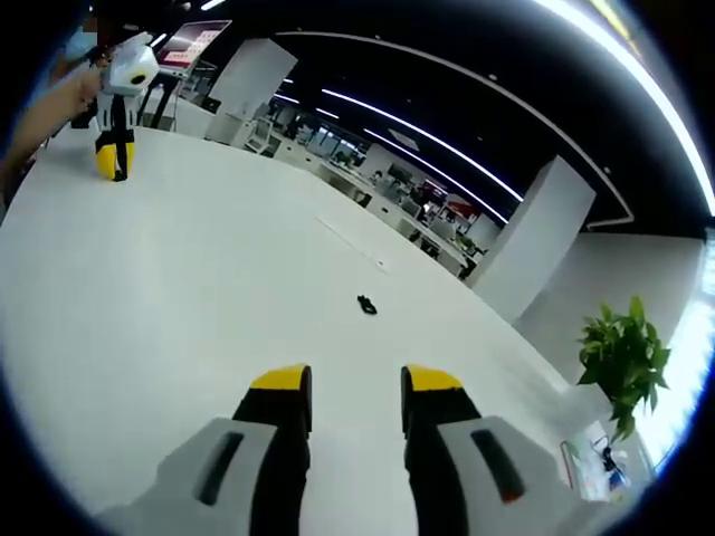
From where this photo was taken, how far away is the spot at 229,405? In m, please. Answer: around 0.107 m
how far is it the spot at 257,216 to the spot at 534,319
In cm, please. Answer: around 326.1 cm
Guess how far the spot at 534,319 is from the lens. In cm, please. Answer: around 235.2 cm
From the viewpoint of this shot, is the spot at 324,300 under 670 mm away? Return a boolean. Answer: true
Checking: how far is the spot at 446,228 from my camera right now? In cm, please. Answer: around 360.2 cm
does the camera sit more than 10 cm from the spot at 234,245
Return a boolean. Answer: true
